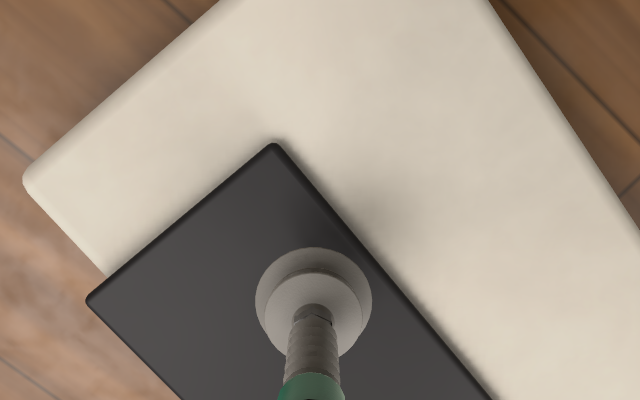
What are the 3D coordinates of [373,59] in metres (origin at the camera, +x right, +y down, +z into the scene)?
(0.023, -0.061, 0.209)

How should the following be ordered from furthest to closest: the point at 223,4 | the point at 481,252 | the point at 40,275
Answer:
1. the point at 40,275
2. the point at 481,252
3. the point at 223,4

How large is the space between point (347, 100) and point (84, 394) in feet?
0.85

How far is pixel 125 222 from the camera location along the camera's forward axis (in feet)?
0.74

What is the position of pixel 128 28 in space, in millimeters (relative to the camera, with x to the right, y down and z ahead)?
(-104, -93, 263)

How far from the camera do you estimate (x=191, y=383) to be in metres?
0.24

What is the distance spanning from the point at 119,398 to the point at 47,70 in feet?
0.68

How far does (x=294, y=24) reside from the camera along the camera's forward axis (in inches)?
8.10

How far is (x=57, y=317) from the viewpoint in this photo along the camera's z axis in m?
0.30

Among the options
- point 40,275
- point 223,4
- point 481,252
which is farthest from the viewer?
point 40,275

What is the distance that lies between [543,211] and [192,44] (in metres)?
0.17

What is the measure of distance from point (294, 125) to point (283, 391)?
0.404ft

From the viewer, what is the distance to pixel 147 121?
0.21 m

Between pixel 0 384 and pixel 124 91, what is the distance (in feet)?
0.75

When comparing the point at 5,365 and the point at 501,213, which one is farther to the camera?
the point at 5,365

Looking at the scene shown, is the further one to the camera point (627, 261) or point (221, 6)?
point (627, 261)

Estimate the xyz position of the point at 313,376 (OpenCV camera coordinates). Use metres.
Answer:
(-0.002, 0.045, 0.124)

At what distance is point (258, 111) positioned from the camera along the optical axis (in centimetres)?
21.4

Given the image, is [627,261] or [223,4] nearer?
[223,4]

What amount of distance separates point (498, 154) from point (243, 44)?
123 mm

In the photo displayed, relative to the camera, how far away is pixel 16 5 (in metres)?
0.26

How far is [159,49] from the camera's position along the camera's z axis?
0.872 ft

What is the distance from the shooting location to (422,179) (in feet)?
0.72
